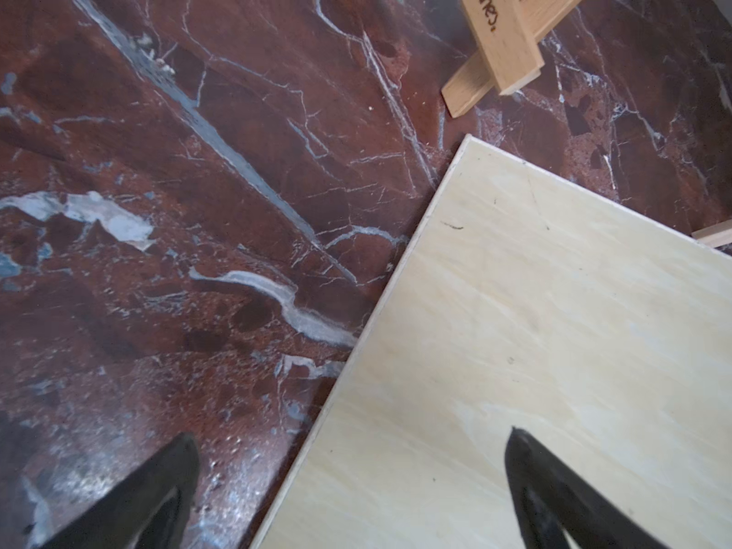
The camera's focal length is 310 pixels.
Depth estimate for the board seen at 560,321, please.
196 millimeters
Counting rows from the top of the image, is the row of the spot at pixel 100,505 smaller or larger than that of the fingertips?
larger
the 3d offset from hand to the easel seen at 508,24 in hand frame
73 millimeters right; 120 millimeters up; 111 millimeters forward
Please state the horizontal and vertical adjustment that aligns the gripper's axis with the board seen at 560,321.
134 millimeters right; 26 millimeters down
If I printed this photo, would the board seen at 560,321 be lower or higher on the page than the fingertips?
higher
